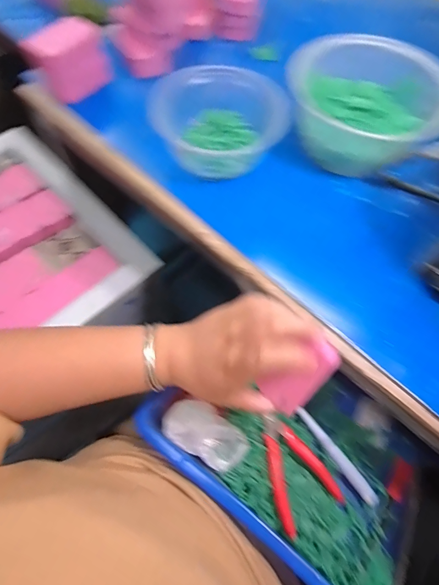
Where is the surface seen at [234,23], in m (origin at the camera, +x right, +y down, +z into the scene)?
(0.022, -0.389, 0.494)

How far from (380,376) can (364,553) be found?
7.67 inches

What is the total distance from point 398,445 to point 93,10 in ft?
2.350

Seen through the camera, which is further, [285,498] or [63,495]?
[285,498]

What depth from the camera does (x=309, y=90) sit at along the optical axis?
1.223 feet

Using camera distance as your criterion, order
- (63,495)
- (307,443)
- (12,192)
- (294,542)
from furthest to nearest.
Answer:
1. (12,192)
2. (307,443)
3. (294,542)
4. (63,495)

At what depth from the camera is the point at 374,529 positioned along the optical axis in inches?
13.84

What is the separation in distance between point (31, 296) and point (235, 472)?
37.6 centimetres

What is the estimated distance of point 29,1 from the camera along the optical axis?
21.35 inches

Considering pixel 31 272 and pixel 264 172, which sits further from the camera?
pixel 31 272

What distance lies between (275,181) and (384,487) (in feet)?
1.185

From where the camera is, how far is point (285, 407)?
28.4 cm

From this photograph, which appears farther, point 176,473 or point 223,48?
point 223,48

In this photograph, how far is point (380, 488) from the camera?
0.366 meters

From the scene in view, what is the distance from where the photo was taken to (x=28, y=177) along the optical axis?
0.623 meters

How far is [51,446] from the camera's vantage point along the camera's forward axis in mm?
440

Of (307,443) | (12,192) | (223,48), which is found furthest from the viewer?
(12,192)

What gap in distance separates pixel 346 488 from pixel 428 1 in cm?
71.4

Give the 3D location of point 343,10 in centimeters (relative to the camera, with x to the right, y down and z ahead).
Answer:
(19.7, -45.1, 54.5)

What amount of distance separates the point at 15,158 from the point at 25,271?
22.8 centimetres

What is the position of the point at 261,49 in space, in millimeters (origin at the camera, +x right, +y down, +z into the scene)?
(62, -357, 500)

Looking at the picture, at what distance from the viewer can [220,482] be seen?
0.353 m

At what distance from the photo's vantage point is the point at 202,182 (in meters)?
0.402
